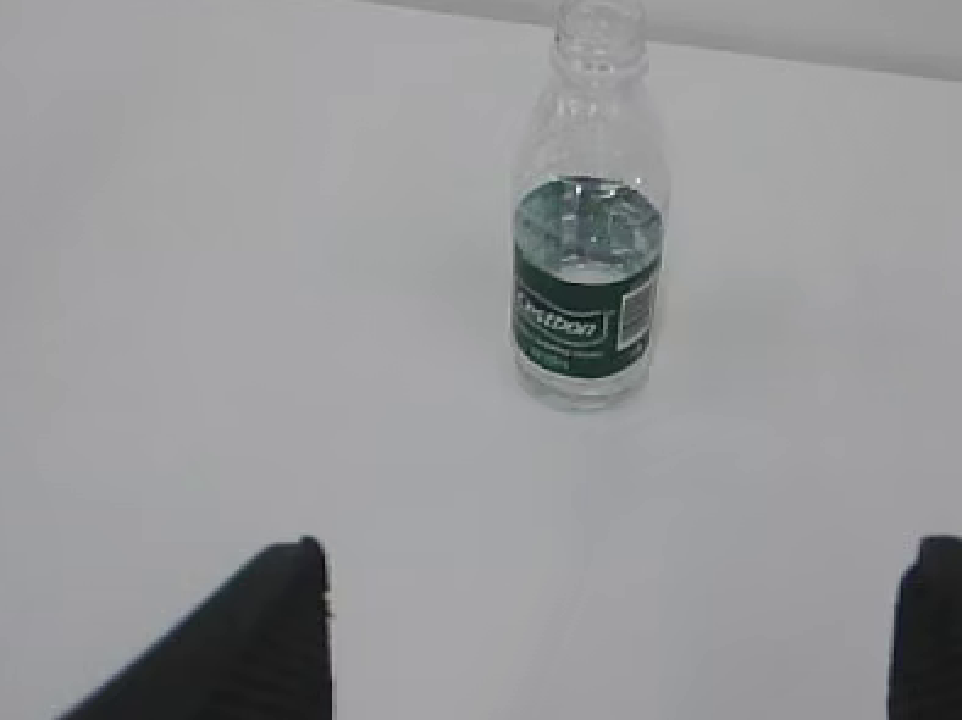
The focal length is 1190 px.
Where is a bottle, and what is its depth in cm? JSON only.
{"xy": [592, 179], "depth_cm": 41.4}
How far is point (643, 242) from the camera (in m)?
0.431
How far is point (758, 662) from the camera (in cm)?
41.8
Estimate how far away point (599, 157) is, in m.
0.411
